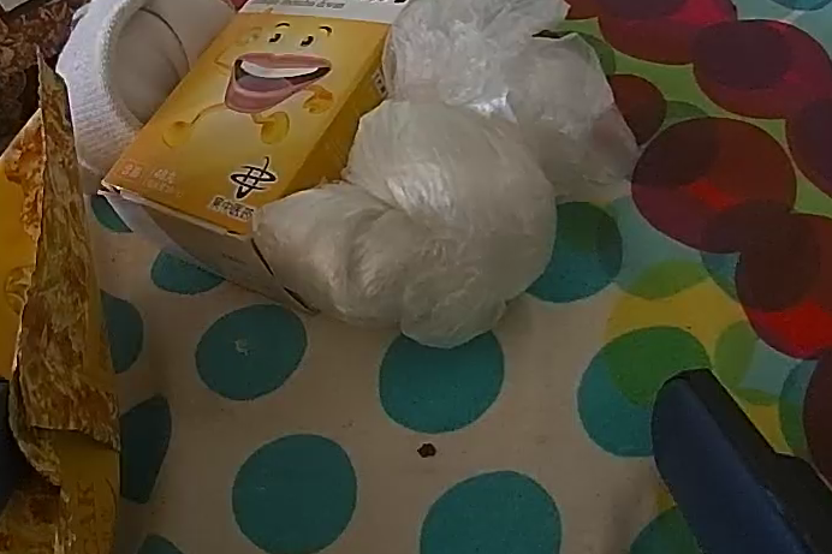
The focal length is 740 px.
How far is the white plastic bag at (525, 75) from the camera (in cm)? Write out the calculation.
Physical size ≈ 5.0 cm
Endpoints: (407, 7), (633, 138)
Size in the image = √((633 - 407)² + (138 - 7)²) = 261 px
Depth = focal length · physical size / size in the image = 740 · 5.0 / 261 = 14.2 cm
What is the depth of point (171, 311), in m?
0.168
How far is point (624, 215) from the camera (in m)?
0.139
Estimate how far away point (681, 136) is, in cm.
14.5
